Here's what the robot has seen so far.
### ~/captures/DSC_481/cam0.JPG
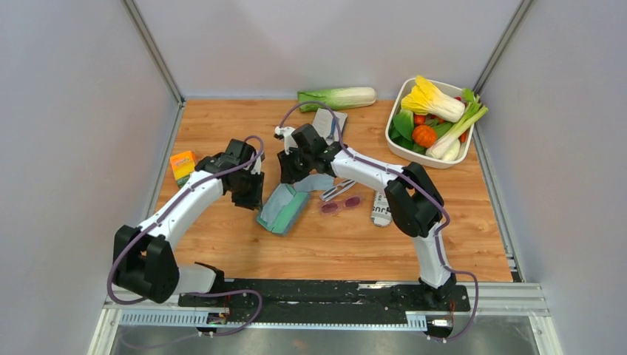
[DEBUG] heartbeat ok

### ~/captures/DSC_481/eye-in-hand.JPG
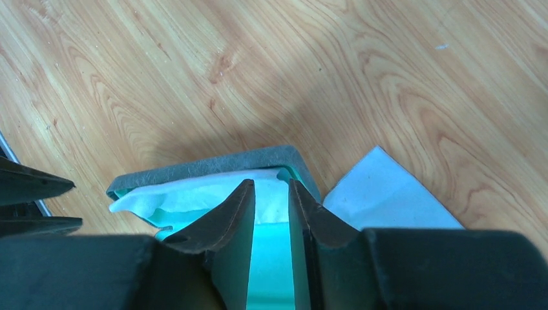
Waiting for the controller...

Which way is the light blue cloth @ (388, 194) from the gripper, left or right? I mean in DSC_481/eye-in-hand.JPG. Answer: right
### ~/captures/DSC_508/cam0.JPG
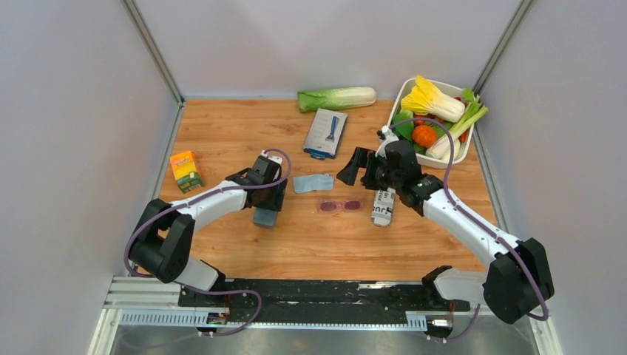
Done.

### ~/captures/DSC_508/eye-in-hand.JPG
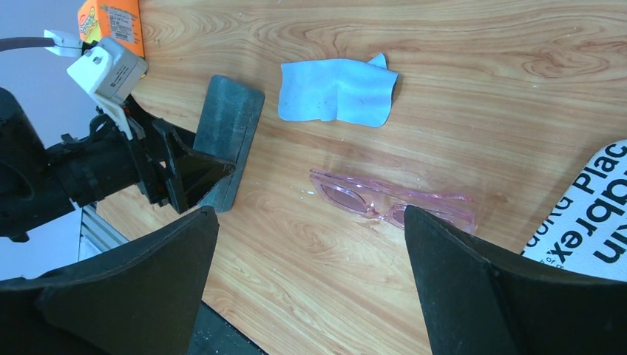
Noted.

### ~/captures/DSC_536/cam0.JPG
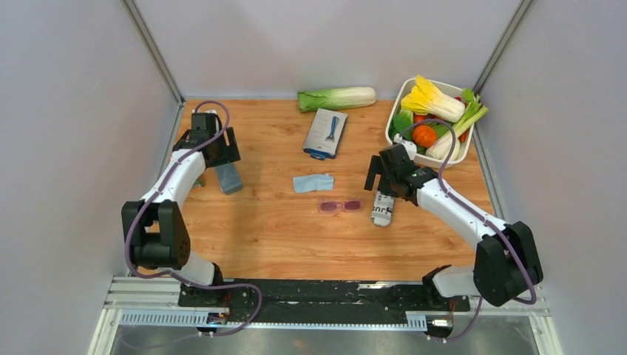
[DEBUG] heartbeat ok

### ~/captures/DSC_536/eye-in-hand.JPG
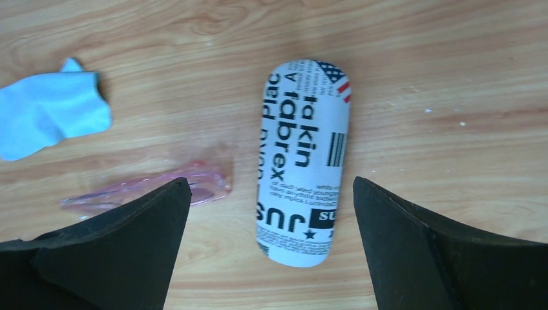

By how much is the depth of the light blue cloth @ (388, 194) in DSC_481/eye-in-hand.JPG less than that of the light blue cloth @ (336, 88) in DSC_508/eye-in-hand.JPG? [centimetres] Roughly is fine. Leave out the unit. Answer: 11
